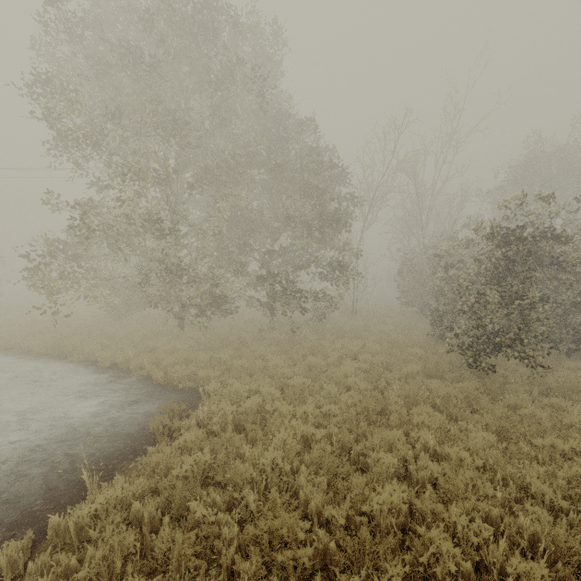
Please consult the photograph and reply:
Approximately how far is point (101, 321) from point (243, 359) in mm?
12788

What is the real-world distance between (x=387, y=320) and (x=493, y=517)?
1573 centimetres

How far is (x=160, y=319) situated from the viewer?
18079 mm

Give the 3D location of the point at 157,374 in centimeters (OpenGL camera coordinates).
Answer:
(-435, -276, -963)

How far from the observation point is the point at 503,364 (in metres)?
10.4

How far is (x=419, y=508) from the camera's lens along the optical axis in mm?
4393

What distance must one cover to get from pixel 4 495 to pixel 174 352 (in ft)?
23.0

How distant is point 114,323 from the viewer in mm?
17579

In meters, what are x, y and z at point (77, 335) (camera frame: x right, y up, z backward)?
(-10.15, -2.14, -14.09)

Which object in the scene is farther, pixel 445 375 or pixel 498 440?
pixel 445 375

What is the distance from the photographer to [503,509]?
441 centimetres

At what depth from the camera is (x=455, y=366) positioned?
1074 cm

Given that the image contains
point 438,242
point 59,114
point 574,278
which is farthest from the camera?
point 438,242

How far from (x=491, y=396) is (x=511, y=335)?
7.42 feet

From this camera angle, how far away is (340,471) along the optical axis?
5096 millimetres

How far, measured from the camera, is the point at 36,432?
6.84 m

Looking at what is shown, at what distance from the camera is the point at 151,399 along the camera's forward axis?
8.52 metres

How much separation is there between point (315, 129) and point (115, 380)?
12.8 meters

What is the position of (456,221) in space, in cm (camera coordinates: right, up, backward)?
(1139, 472, -2030)

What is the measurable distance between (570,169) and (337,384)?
2280 cm

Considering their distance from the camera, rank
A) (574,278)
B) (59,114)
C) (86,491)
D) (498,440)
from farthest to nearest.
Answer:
(574,278) → (59,114) → (498,440) → (86,491)

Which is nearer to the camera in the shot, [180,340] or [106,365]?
[106,365]

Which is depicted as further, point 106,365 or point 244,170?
point 244,170
